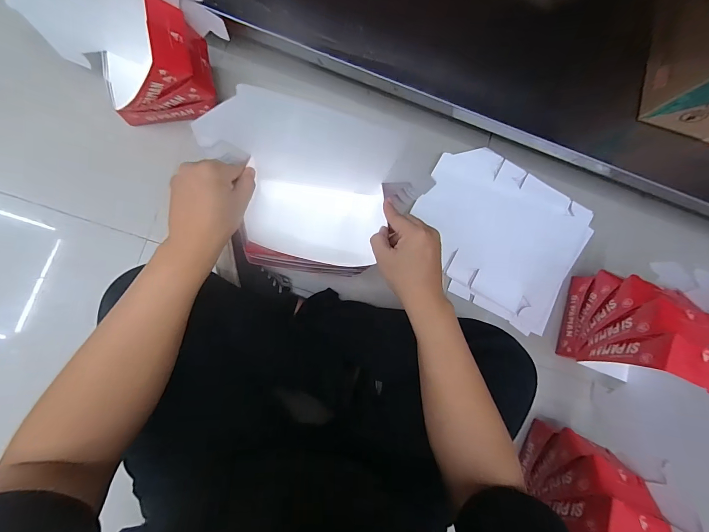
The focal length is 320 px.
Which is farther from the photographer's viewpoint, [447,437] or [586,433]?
[586,433]

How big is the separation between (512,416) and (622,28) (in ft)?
2.72

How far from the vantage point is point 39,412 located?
27.4 centimetres

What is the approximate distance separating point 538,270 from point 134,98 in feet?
2.71

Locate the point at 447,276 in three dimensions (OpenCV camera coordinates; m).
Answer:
(0.195, 0.021, 0.679)

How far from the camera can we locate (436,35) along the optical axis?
69.5cm

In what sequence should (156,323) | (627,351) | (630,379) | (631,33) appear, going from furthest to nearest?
(631,33), (630,379), (627,351), (156,323)

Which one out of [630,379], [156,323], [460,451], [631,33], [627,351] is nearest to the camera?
[156,323]

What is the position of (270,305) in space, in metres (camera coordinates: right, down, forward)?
(-0.151, 0.070, 0.582)

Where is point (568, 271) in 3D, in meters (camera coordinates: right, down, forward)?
(0.469, 0.011, 0.706)

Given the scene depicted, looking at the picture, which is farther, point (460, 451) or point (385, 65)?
point (385, 65)

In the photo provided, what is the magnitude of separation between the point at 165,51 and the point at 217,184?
1.012ft

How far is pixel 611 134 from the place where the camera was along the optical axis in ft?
2.27

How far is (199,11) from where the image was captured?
0.53 metres

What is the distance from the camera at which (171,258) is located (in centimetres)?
32.7

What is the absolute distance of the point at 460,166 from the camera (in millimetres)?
700

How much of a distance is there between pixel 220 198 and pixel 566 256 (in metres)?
0.71

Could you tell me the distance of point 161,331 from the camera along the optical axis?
32.0cm

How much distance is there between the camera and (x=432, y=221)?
0.68m

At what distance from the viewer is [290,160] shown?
783 millimetres

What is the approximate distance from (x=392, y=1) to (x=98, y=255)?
3.105ft

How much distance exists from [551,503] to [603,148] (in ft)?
2.35

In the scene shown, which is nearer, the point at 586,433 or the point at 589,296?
the point at 589,296
